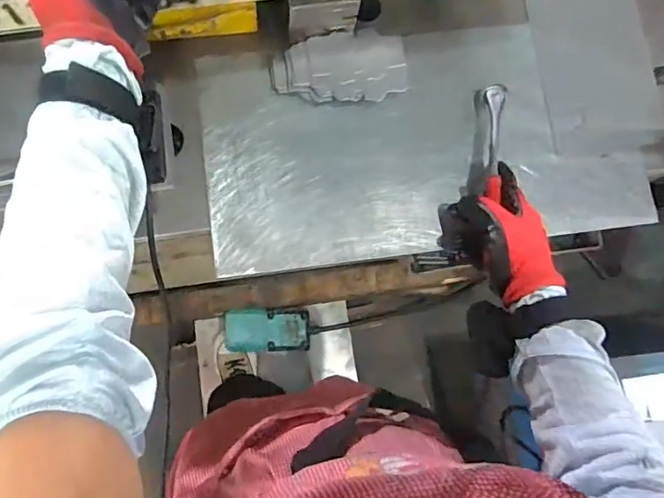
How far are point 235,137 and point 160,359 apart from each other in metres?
0.881

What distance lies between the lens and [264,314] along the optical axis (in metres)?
1.323

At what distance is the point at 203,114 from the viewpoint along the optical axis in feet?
2.044

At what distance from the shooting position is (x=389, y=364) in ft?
4.675

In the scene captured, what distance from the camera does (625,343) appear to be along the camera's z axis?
197.9cm

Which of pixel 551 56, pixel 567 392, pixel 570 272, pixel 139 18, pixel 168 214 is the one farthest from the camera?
pixel 570 272

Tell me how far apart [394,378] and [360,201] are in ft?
2.936

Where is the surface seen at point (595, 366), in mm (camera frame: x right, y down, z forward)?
(217, 98, 471)

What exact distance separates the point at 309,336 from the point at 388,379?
0.232 m

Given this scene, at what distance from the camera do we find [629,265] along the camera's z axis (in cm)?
185.5

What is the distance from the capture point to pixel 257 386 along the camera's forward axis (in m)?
1.325

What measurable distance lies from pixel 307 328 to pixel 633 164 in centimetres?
89.0

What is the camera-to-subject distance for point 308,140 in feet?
2.072

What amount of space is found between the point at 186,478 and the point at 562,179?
0.533 meters

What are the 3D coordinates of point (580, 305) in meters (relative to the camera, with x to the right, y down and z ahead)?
(0.859, 0.197, 1.971)

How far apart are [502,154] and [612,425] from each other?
1.095ft

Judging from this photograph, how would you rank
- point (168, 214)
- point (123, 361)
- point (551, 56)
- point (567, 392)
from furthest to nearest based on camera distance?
point (551, 56) → point (168, 214) → point (567, 392) → point (123, 361)

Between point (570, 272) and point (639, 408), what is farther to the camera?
point (570, 272)

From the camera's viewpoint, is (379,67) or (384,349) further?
(384,349)

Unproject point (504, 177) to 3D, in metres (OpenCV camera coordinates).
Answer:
(0.184, -0.076, 0.600)

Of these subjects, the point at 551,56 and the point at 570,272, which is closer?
the point at 551,56

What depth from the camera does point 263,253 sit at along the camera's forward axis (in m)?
0.597

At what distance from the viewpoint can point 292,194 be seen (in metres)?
0.619
